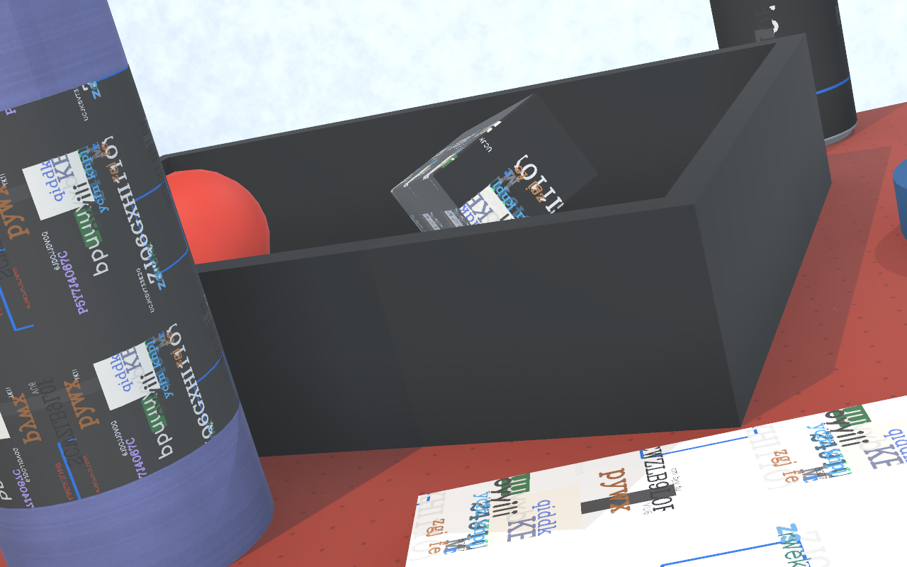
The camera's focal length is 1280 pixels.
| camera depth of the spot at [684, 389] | 40.8cm |
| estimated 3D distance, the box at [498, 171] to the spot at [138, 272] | 14.6cm |
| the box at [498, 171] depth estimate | 46.9cm |
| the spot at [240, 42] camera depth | 334.0cm |
